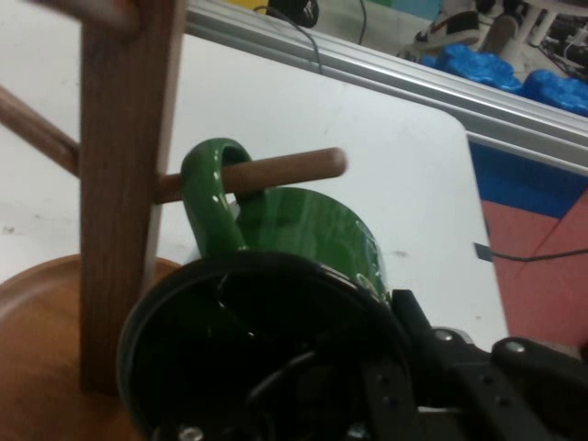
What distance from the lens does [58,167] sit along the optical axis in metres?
0.375

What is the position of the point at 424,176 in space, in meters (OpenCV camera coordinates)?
(0.114, -0.038, 0.488)

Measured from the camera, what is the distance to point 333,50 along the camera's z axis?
2.378 ft

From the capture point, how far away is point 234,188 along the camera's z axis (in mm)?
171

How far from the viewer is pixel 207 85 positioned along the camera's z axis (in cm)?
50.4

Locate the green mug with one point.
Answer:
(312, 231)

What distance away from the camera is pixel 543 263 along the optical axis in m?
1.014

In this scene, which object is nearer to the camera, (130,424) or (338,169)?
(338,169)

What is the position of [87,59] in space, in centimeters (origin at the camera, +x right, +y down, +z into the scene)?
(-5.3, -4.1, 14.3)

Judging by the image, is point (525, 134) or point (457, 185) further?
point (525, 134)

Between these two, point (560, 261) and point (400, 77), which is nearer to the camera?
point (400, 77)

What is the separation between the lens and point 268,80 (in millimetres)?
540

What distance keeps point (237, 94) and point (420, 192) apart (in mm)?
187

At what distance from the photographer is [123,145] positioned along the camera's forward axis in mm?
160

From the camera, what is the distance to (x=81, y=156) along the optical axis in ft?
0.539

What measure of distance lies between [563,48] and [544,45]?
82 millimetres

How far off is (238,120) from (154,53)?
340 mm

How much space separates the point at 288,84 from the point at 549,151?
0.447 meters
